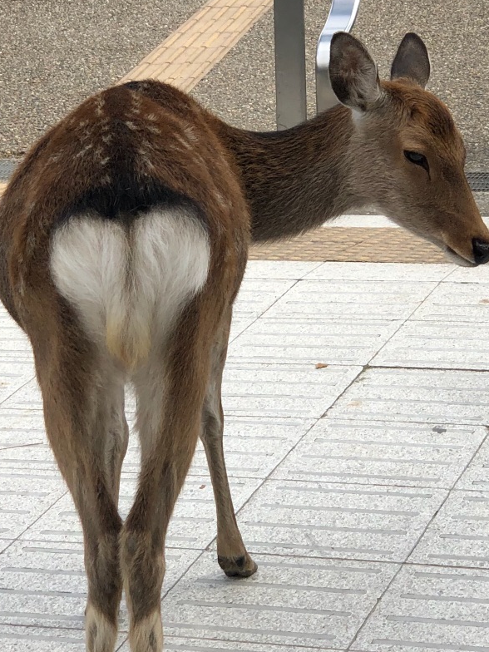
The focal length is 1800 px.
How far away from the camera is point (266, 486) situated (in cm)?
449

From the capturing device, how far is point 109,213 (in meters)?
2.84

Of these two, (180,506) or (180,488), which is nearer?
(180,488)

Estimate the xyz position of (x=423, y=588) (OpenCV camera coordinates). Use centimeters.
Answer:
(39, 56, 389)

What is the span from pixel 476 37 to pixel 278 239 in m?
5.74

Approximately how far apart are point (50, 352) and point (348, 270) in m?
3.48

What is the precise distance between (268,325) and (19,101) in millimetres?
3789

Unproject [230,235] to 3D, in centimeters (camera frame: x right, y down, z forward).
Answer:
(-2, -16, 327)

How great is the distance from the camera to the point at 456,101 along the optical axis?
28.8ft

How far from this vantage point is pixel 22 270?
3.11 meters

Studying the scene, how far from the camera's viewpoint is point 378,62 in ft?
30.2

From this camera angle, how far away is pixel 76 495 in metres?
3.02

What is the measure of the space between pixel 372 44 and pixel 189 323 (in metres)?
6.72

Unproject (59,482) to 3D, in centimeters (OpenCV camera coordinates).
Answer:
(-46, 39, 452)

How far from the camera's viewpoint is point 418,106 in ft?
13.6

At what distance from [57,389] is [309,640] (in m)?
0.99

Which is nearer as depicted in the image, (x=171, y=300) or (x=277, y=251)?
(x=171, y=300)

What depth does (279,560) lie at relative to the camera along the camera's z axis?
4.08 m

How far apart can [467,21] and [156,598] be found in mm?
7388

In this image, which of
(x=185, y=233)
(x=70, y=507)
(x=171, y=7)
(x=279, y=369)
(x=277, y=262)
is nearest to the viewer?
(x=185, y=233)

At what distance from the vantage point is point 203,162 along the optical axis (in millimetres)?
3253

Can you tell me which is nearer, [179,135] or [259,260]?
[179,135]

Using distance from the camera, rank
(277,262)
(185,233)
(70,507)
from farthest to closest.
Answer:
(277,262) > (70,507) > (185,233)
